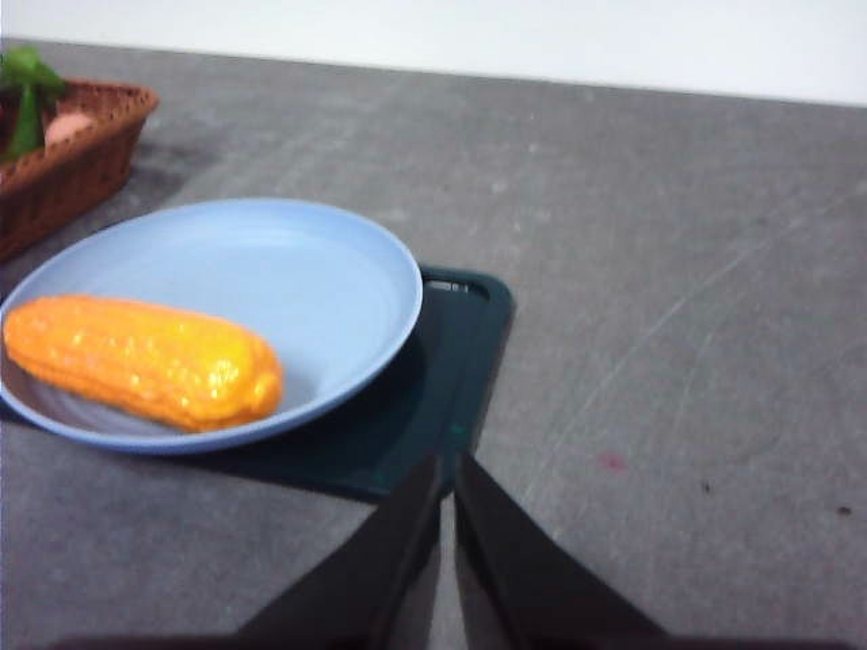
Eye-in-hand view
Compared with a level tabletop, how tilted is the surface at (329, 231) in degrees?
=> 50
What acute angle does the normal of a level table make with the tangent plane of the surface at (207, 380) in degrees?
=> 53
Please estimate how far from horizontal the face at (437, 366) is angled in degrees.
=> 1
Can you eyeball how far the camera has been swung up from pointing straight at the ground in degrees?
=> 52
